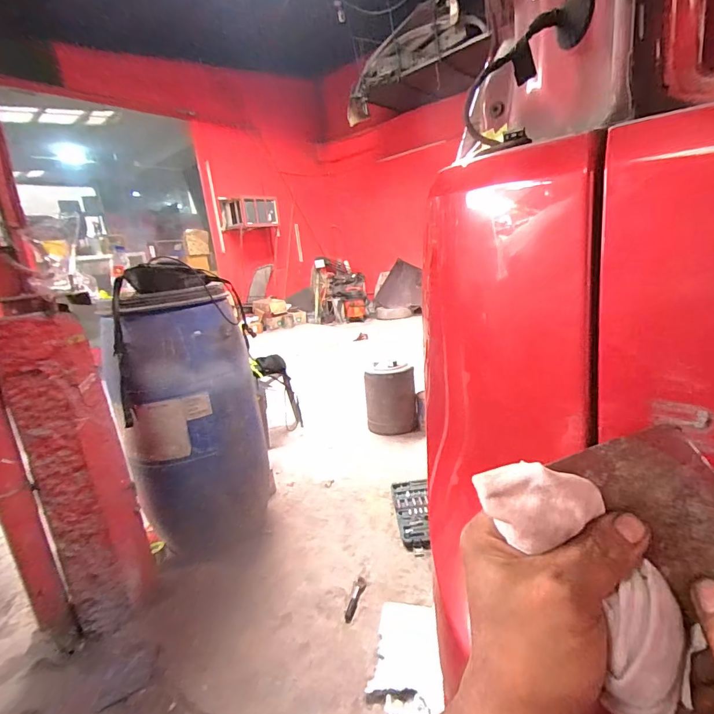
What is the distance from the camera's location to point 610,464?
8.45 inches

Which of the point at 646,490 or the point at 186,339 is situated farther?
the point at 186,339

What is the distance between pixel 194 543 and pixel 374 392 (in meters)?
1.264

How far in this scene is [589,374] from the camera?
231 mm

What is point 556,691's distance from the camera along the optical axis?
176 mm

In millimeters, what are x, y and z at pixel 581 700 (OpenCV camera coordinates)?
(98, 150, 176)

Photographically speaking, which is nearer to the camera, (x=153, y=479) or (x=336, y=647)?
(x=336, y=647)

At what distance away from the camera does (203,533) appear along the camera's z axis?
1502 mm

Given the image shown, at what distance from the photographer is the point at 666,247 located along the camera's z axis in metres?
0.508

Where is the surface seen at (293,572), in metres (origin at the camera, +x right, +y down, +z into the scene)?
(-0.222, 0.748, 1.391)

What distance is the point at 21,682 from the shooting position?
1085 mm

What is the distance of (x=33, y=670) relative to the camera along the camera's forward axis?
43.87 inches

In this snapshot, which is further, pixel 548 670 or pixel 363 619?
pixel 363 619

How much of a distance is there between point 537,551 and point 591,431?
78 millimetres

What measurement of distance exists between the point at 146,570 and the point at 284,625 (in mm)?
533

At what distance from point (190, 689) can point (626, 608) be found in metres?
1.242

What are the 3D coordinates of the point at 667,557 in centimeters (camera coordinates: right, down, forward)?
(15.8, 10.2, 20.5)

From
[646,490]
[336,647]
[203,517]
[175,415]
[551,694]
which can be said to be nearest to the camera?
[551,694]

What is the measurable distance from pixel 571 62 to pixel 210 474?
1467 millimetres

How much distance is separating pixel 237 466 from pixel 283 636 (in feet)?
1.970

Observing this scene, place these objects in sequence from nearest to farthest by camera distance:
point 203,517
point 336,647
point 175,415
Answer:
point 336,647
point 175,415
point 203,517

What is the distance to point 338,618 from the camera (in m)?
1.195

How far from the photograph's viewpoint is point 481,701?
195mm
